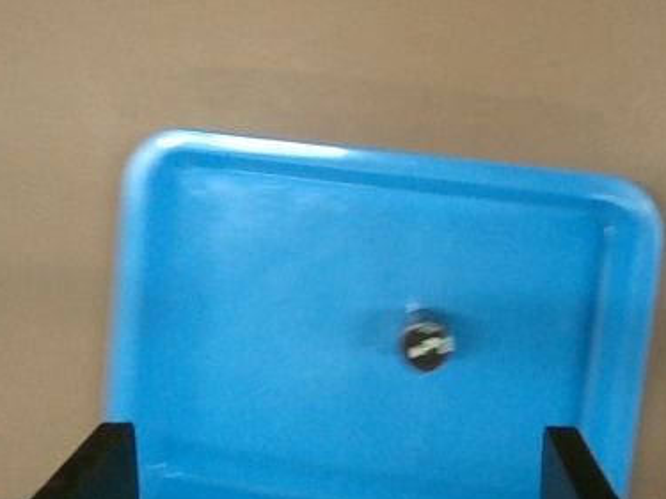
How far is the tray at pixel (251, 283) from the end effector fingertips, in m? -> about 0.308 meters
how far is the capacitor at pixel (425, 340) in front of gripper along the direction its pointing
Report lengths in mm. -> about 241 millimeters
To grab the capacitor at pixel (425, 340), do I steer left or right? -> right
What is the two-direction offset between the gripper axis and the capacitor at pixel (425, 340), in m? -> right by 0.035 meters, then down by 0.040 meters
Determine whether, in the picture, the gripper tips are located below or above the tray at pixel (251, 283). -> below
